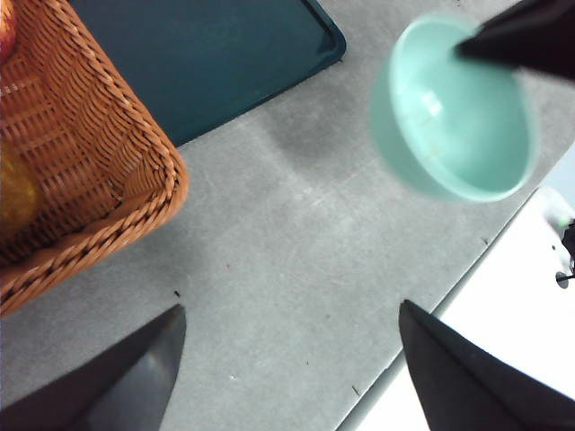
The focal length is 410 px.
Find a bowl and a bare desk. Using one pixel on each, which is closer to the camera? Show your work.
Bowl: at (454, 108), depth ≈ 29.6 cm
Bare desk: at (296, 270), depth ≈ 34.2 cm
Comparison: 29.6 < 34.2
Answer: bowl
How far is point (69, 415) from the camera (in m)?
0.070
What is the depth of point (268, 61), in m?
0.401
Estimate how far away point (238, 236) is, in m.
0.332
